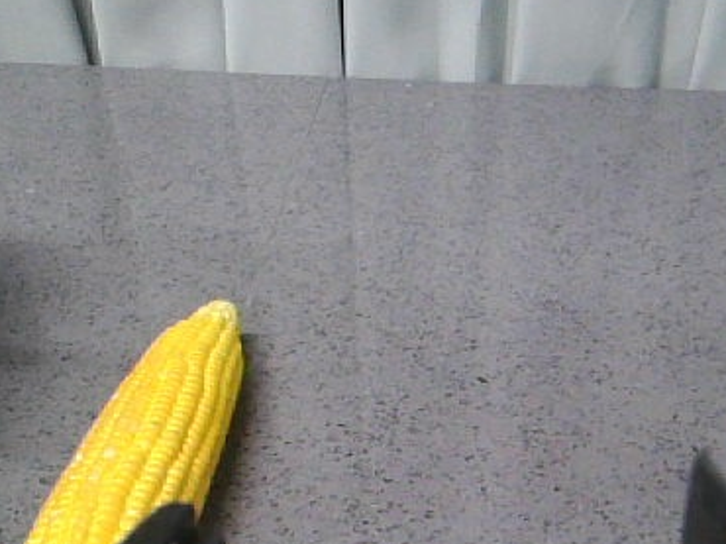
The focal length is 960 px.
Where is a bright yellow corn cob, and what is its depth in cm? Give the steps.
Pixel: (148, 454)
Edges: (87, 436), (201, 506)
Apparent size = √((201 - 87)² + (506 - 436)²) = 134 px
True size ≈ 4.9 cm
Distance = focal length · true size / apparent size = 960 · 4.9 / 134 = 35.1 cm
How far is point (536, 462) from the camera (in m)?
0.412
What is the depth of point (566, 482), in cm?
40.3
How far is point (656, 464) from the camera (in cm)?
41.2
